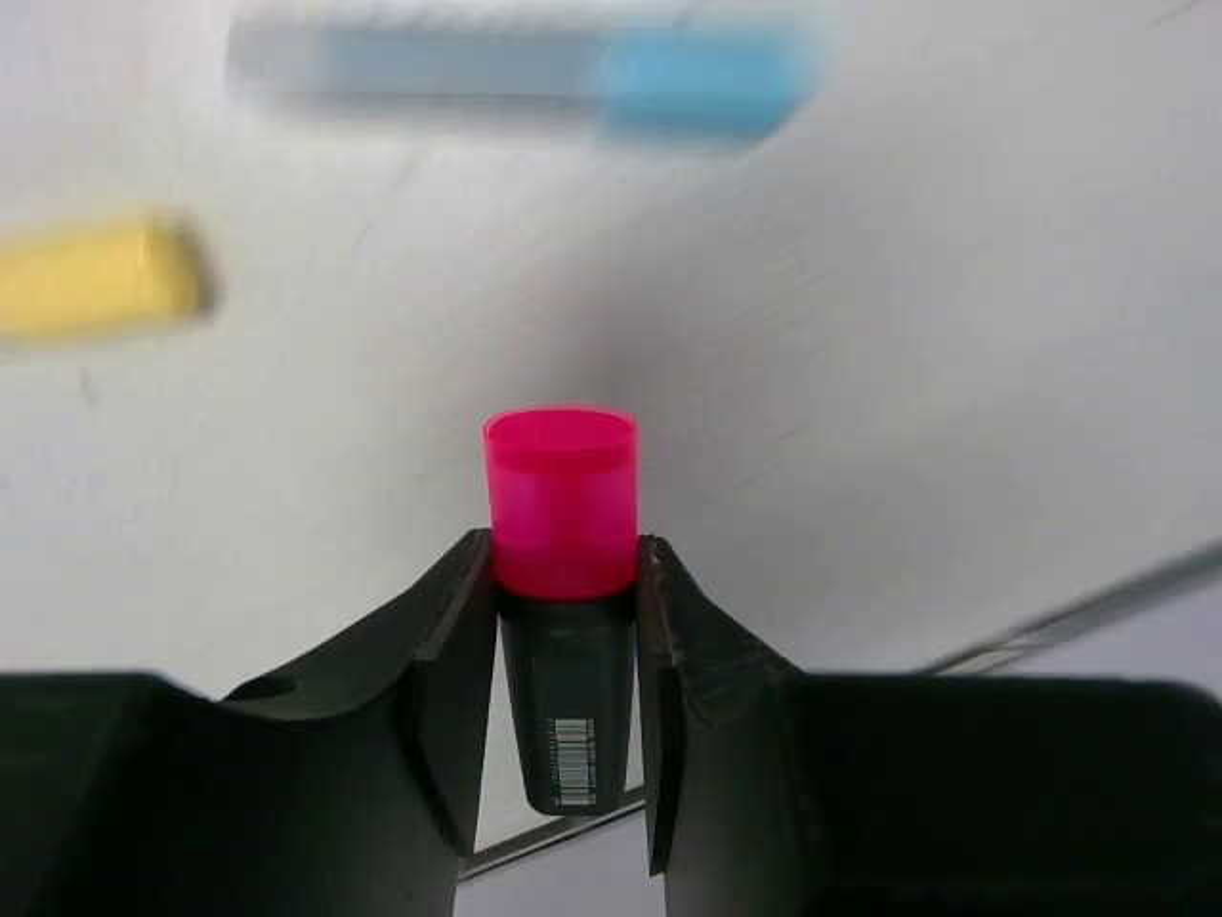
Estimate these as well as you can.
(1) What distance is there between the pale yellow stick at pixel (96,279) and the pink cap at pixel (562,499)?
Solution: Approximately 12.6 centimeters.
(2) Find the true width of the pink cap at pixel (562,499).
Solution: 2.6 centimeters
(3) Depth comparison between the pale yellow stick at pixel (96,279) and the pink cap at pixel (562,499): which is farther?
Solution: That would be the pale yellow stick.
